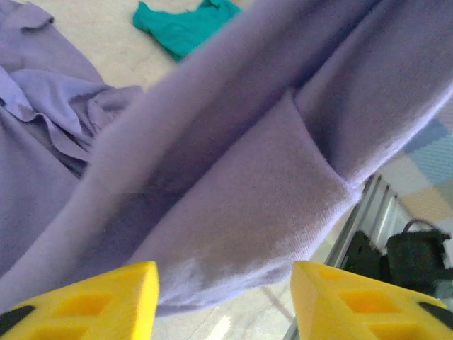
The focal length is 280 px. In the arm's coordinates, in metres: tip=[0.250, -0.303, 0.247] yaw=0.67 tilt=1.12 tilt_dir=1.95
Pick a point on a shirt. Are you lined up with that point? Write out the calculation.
Shirt: pixel (241, 206)
Where the gripper would land if it went straight down: (98, 325)
Error right in the picture ≈ 0.005 m
Error up in the picture ≈ 0.026 m
Picture right, in the arm's axes = (cos(yaw), sin(yaw)) = (cos(0.67), sin(0.67)) = (0.784, 0.621)
Picture up, in the arm's axes = (-sin(yaw), cos(yaw)) = (-0.621, 0.784)
Move = error right · picture right + error up · picture up = 0.005 · (0.784, 0.621) + 0.026 · (-0.621, 0.784) = (-0.012, 0.023) m
Goal = tip + move = (0.250, -0.303) + (-0.012, 0.023) = (0.238, -0.280) m
Length of the move = √((-0.012)² + 0.023²) = 0.026 m
Lined up (within 0.02 m)? 0.026 ≥ 0.02, so no
